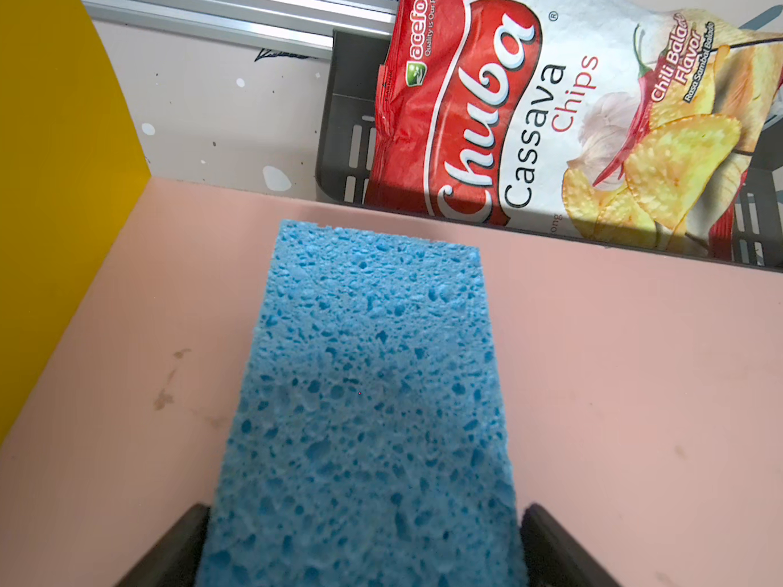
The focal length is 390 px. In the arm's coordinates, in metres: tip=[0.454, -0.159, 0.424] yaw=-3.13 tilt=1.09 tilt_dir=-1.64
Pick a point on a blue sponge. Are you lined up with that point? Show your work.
Blue sponge: at (398, 366)
Where the gripper would land if lowered straight down: (353, 532)
Error right in the picture: about 0.008 m
Error up in the picture: about 0.034 m
Picture right, in the arm's axes = (cos(yaw), sin(yaw)) = (cos(-3.13), sin(-3.13)) = (-1.000, -0.012)
Picture up, in the arm's axes = (-sin(yaw), cos(yaw)) = (0.012, -1.000)
Move = error right * picture right + error up * picture up = 0.008 * (-1.000, -0.012) + 0.034 * (0.012, -1.000) = (-0.008, -0.034) m
Goal = tip + move = (0.454, -0.159) + (-0.008, -0.034) = (0.446, -0.193) m
Length of the move = sqrt((-0.008)^2 + (-0.034)^2) = 0.035 m
Lined up (within 0.02 m)? 0.035 >= 0.02, so no
